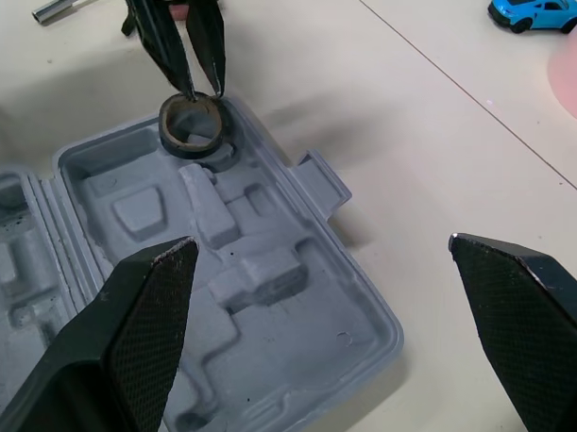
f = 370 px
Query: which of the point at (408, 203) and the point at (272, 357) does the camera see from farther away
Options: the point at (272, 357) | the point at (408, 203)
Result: the point at (408, 203)
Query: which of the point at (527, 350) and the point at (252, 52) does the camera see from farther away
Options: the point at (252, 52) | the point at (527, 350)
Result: the point at (252, 52)
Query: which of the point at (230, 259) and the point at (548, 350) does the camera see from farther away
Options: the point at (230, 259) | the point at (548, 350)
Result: the point at (230, 259)
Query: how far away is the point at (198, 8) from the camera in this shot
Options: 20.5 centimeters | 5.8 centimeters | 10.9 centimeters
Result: 20.5 centimeters
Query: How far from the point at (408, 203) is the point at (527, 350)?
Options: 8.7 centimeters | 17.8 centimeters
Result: 17.8 centimeters
